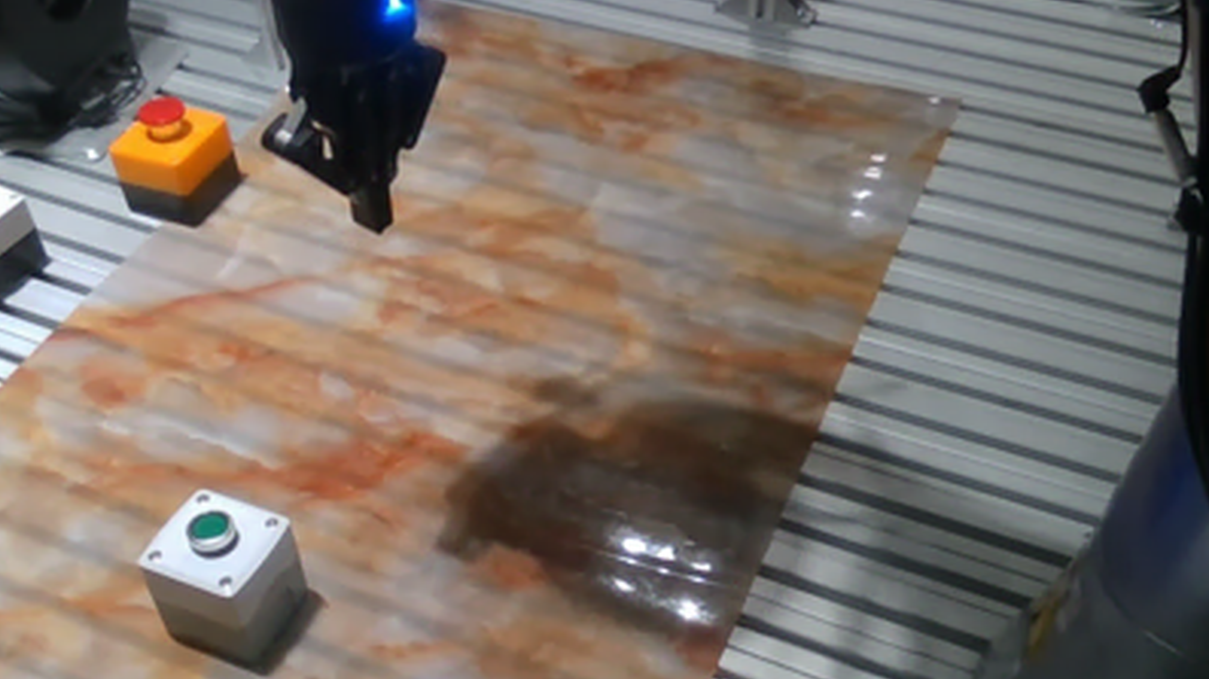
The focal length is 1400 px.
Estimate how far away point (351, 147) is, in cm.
78.3
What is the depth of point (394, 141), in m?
0.805
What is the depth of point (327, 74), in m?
0.736
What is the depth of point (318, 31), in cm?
71.0
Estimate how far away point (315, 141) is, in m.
0.754
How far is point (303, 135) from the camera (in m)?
0.752
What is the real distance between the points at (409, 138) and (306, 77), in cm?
9.2
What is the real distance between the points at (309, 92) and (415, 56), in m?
0.086
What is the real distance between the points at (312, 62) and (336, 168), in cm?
6.6
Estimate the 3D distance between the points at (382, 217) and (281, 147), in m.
0.099
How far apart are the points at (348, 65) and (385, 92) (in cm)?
5.3
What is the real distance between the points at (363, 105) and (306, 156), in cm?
4.3
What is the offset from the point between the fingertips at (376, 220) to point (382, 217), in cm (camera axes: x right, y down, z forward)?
0.5, 0.1, -1.3
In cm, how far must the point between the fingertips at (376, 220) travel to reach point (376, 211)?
2.2
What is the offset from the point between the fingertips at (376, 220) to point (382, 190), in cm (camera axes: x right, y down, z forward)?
0.6, -1.5, -1.8
